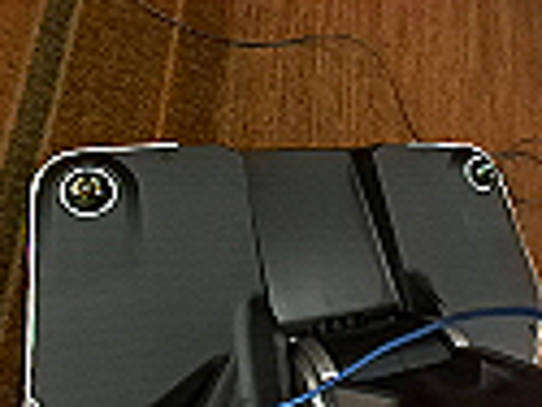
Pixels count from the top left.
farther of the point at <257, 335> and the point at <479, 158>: the point at <479, 158>
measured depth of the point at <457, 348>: 37.2 cm
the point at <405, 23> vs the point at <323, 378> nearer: the point at <323, 378>
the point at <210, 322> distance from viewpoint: 41.6 cm
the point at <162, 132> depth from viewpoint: 76.9 cm
